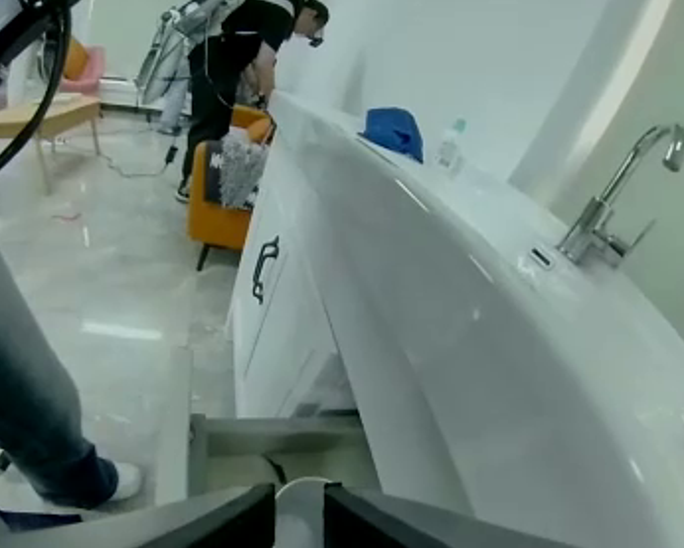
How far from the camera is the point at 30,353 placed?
177 millimetres

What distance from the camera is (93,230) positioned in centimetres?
114.3

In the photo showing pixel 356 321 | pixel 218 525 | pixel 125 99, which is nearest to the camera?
pixel 218 525

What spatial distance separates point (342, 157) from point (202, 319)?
3.276 ft

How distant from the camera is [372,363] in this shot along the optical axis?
20.3cm

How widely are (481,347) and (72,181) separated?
2237mm

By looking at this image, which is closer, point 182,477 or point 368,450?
point 182,477

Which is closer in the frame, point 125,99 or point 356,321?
point 356,321

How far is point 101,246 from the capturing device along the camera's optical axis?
3.570ft

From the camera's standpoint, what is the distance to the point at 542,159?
64.8 centimetres

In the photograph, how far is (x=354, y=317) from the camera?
23.6cm

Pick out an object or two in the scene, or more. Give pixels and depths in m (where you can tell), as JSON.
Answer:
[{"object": "drawer", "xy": [256, 440], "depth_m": 0.236}, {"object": "faucet", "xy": [588, 228]}]

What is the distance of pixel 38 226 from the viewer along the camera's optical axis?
3.295 ft

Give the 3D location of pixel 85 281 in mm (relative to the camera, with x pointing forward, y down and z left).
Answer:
(902, -17, 985)

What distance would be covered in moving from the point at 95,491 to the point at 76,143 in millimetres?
2738

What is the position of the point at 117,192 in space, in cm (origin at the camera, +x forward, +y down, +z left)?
(147.8, -55.0, 130.3)

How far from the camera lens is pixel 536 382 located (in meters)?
0.065

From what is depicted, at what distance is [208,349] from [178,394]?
0.861m
